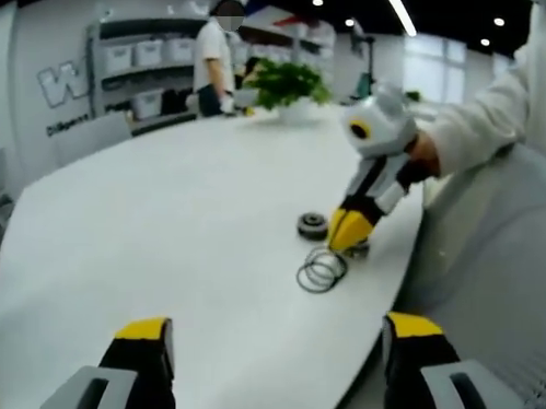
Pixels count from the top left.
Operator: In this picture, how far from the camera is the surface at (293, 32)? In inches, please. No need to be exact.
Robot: roughly 111in
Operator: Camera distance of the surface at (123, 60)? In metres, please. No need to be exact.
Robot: roughly 1.45m
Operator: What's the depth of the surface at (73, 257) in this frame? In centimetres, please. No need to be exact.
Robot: roughly 27cm
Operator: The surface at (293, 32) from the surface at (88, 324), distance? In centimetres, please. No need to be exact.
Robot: roughly 384cm
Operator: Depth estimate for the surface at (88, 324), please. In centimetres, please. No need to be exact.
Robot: roughly 17cm
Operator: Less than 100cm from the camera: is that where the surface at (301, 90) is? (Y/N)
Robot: Y
